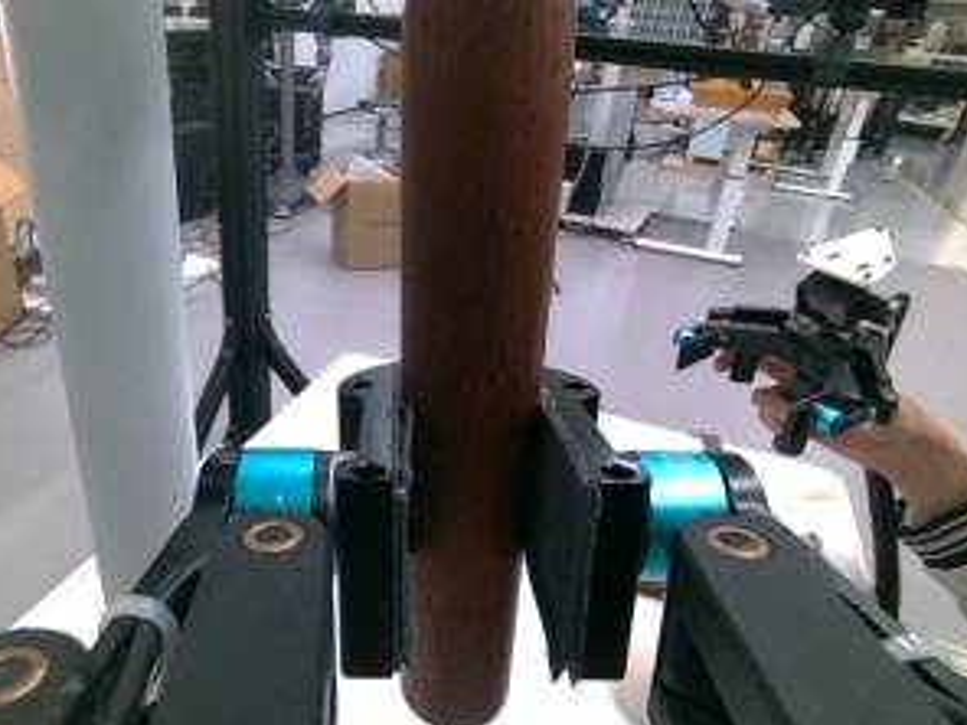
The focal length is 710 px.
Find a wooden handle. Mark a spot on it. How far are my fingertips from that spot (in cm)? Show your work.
Where the fingertips would meet: pixel (452, 437), depth ≈ 11.4 cm
Wooden handle: pixel (485, 47), depth ≈ 7.8 cm
Ahead = object depth - fingertip depth = 7.8 - 11.4 = -3.6 cm
Right of the fingertips ≈ 0.1 cm
Down from the fingertips ≈ -4.5 cm
Total distance = √(ahead² + right² + down²) = √((-3.6)² + 0.1² + (-4.5)²) = 5.8 cm
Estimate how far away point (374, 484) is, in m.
0.078
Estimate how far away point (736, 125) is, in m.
3.366
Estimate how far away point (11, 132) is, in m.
2.742
